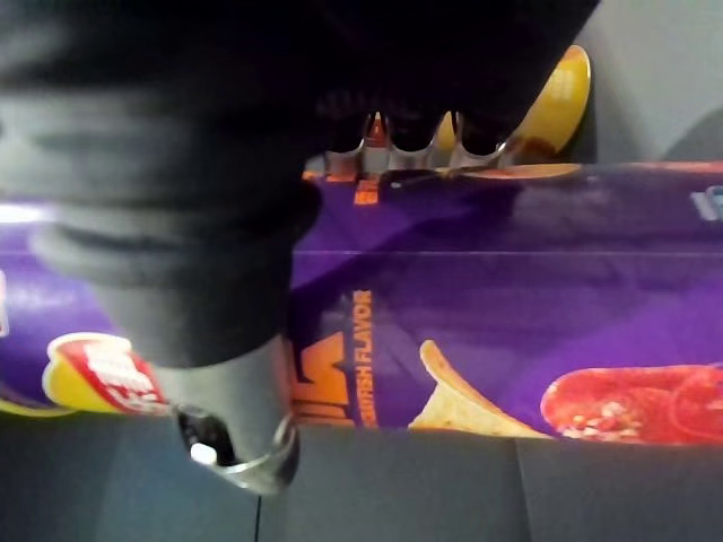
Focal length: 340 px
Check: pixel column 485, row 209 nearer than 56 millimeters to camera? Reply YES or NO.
NO.
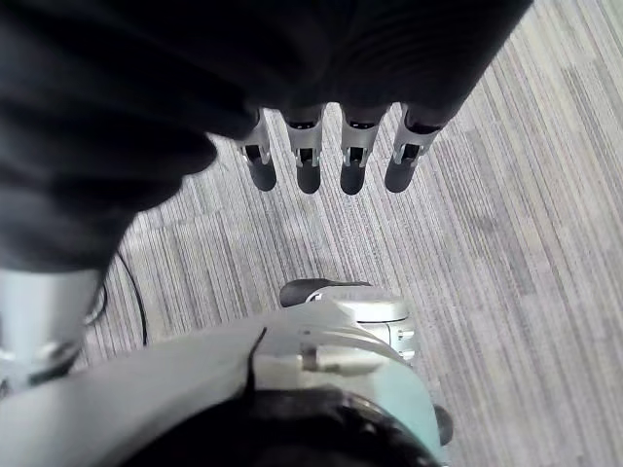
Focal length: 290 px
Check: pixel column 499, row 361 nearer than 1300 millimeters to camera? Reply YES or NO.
YES.
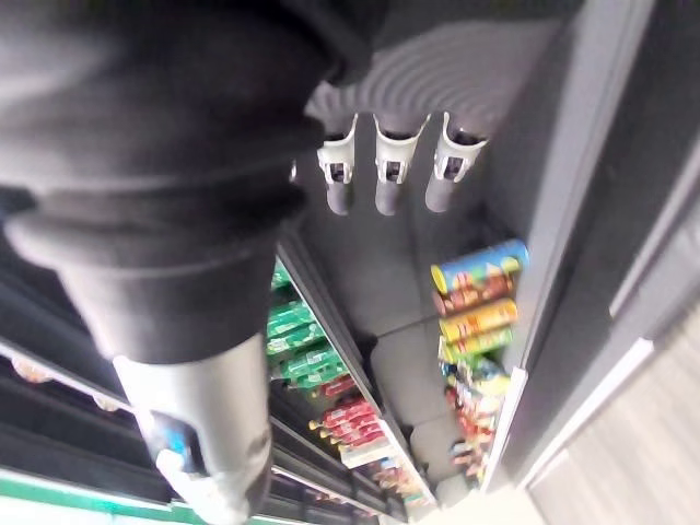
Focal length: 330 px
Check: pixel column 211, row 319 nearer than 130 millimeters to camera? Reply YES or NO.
YES.
